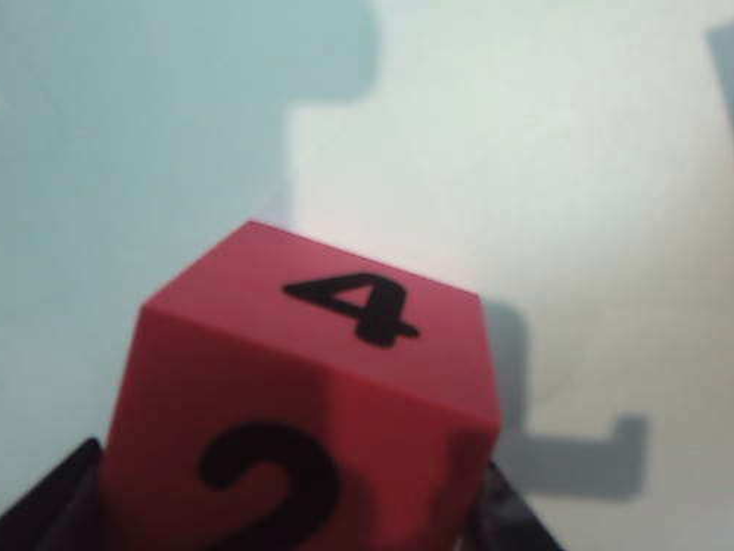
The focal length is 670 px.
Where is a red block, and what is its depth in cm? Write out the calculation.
Position in the image: (310, 404)
Edge pixels: (123, 386), (494, 386)
Span in the image = 494 - 123 = 371 px
Real span ≈ 5.2 cm
Distance = focal length · real span / span in the image = 670 · 5.2 / 371 = 9.4 cm
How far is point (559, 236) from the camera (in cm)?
13.0
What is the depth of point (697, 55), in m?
0.12
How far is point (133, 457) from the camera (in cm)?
9.3
